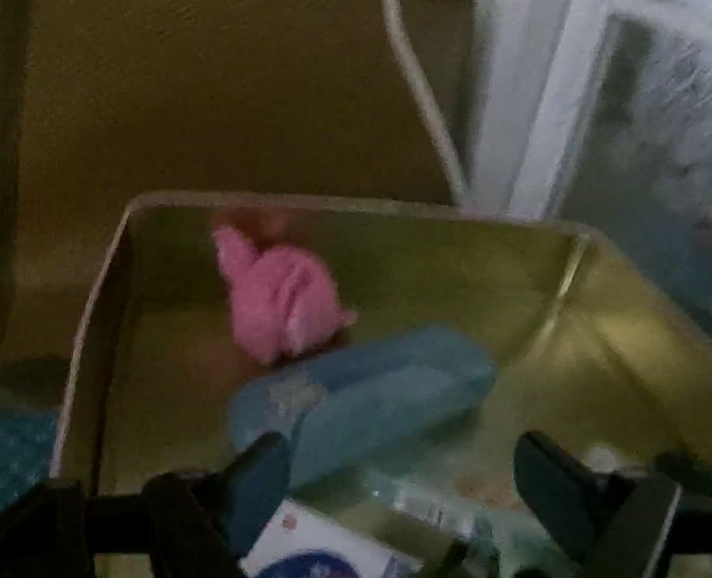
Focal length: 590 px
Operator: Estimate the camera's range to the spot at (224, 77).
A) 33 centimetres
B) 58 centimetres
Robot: A
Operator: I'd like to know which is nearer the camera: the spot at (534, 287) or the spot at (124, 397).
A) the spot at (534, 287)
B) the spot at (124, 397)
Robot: B
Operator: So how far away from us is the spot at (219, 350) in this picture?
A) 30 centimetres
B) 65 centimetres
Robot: A
